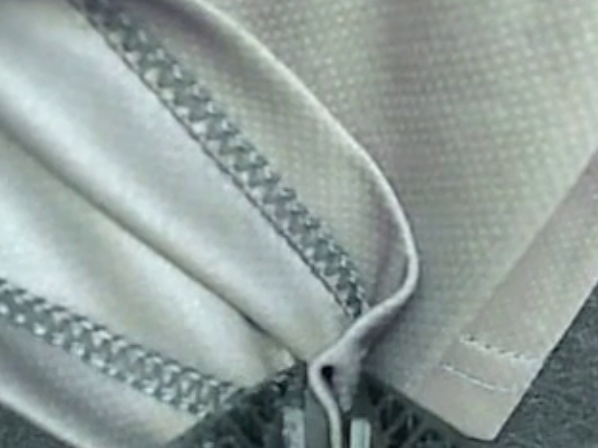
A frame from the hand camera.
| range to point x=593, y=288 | 0.144m |
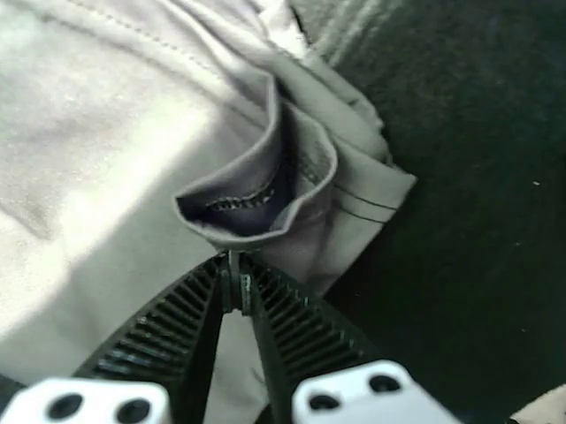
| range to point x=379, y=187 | 0.146m |
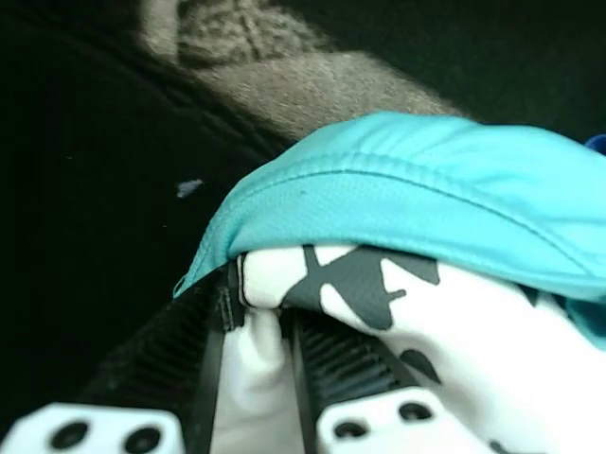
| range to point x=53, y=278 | 0.240m |
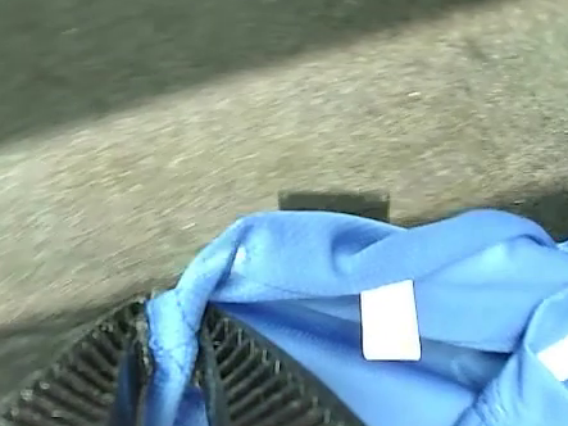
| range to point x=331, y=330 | 0.160m |
